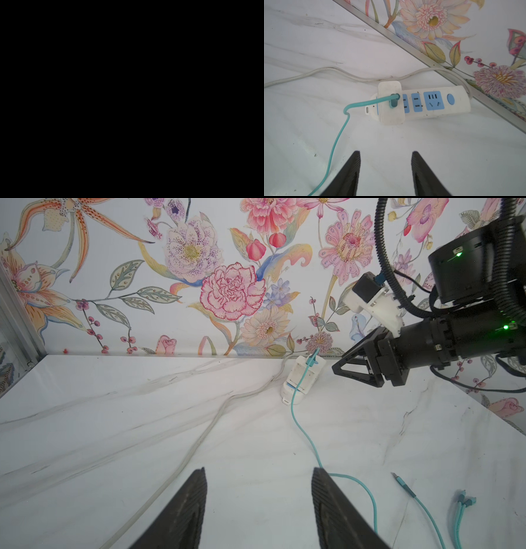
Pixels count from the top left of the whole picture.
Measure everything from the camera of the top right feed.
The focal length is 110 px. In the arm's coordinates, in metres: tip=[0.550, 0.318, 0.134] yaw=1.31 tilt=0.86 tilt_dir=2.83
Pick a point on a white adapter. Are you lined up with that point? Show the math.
White adapter: pixel (391, 112)
Spot straight below the gripper: (382, 152)
Offset right in the image ~ 0.008 m
Offset up in the image ~ 0.045 m
Image right, in the arm's axes = (cos(yaw), sin(yaw)) = (cos(1.31), sin(1.31)) = (0.258, 0.966)
Image up, in the arm's axes = (-sin(yaw), cos(yaw)) = (-0.966, 0.258)
Move = offset right * image right + offset up * image up = 0.008 * (0.258, 0.966) + 0.045 * (-0.966, 0.258) = (-0.041, 0.019) m
Target = tip + move = (0.550, 0.318) + (-0.041, 0.019) = (0.509, 0.337) m
Distance to move = sqrt((-0.041)**2 + 0.019**2) = 0.045 m
Lined up (within 0.02 m)? 0.045 >= 0.02, so no
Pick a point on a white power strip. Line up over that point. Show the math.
White power strip: pixel (437, 102)
Spot straight below the gripper: (382, 152)
Offset right in the image ~ 0.099 m
Offset up in the image ~ 0.080 m
Image right, in the arm's axes = (cos(yaw), sin(yaw)) = (cos(1.31), sin(1.31)) = (0.258, 0.966)
Image up, in the arm's axes = (-sin(yaw), cos(yaw)) = (-0.966, 0.258)
Move = offset right * image right + offset up * image up = 0.099 * (0.258, 0.966) + 0.080 * (-0.966, 0.258) = (-0.052, 0.116) m
Target = tip + move = (0.550, 0.318) + (-0.052, 0.116) = (0.498, 0.434) m
Distance to move = sqrt((-0.052)**2 + 0.116**2) = 0.127 m
Lined up to begin with (within 0.02 m)? 0.127 >= 0.02, so no
